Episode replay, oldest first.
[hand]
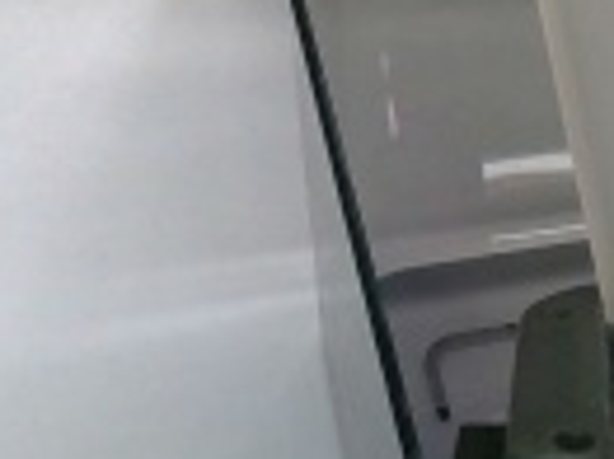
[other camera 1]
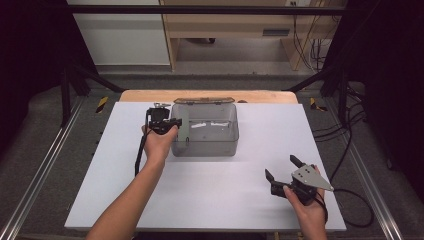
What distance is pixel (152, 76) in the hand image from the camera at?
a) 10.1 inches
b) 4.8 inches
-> a)
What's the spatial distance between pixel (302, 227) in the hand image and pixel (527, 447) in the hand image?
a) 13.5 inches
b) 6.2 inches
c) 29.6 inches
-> b)
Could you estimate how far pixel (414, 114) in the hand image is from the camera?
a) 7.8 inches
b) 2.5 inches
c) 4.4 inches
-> a)
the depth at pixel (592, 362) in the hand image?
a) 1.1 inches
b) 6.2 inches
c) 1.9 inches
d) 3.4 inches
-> d)
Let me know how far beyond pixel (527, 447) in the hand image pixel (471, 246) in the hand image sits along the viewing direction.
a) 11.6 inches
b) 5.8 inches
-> b)
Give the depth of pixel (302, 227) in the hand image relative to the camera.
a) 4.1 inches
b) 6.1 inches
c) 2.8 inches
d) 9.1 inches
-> d)
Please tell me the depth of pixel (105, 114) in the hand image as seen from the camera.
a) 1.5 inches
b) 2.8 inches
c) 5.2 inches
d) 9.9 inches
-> d)
